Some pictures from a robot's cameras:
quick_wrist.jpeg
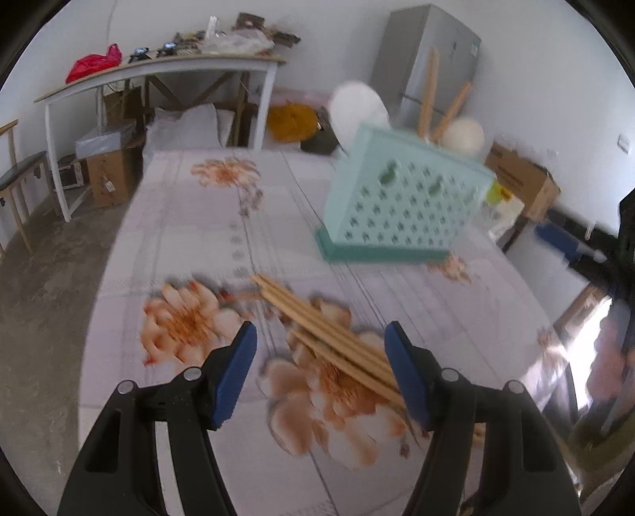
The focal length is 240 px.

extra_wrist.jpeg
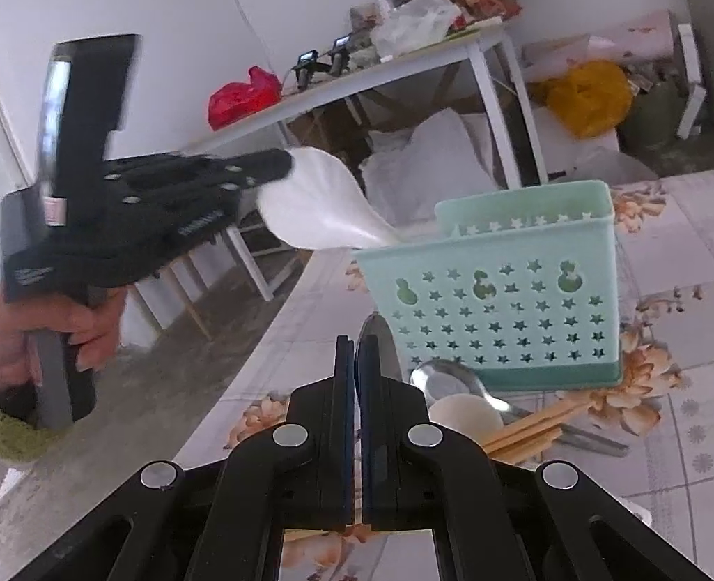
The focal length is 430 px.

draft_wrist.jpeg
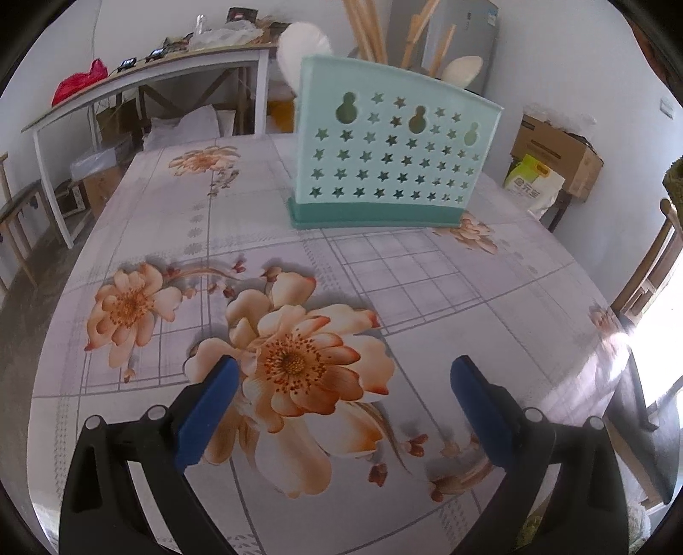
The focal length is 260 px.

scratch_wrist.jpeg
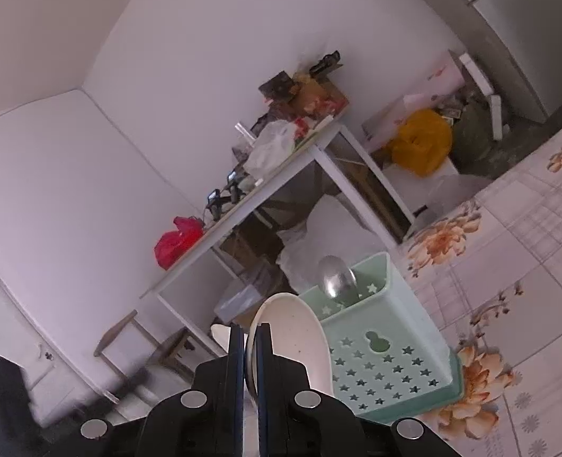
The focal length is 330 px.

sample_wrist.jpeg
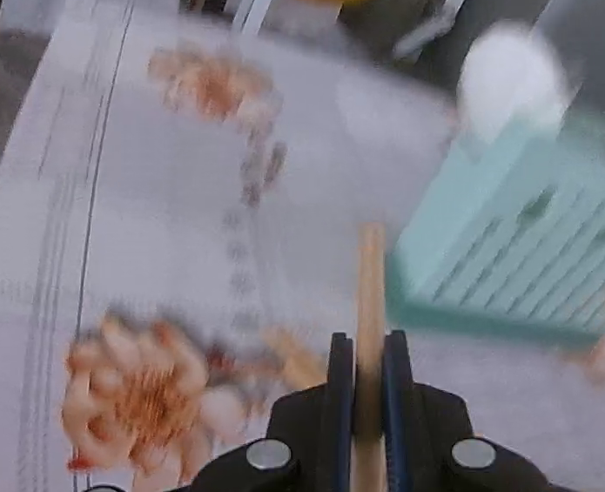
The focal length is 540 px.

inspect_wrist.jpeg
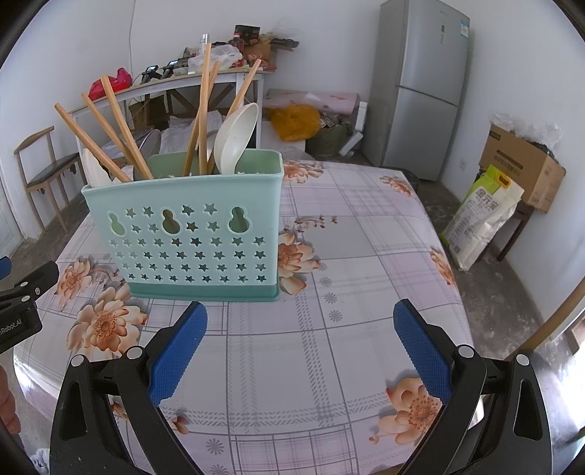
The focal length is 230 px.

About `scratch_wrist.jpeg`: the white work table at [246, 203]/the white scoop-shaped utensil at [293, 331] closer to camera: the white scoop-shaped utensil
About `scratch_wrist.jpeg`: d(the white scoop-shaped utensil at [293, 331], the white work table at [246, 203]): 98.6cm
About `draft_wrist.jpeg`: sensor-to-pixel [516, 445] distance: 5.2cm
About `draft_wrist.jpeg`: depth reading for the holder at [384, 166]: 19.8cm
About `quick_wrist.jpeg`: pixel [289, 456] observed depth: 11.1cm
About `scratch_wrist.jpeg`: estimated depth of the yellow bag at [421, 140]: 149.2cm
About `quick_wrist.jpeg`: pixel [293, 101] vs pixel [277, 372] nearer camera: pixel [277, 372]
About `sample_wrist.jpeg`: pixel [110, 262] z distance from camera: 25.9cm
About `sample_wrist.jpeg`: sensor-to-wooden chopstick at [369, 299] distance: 13.8cm
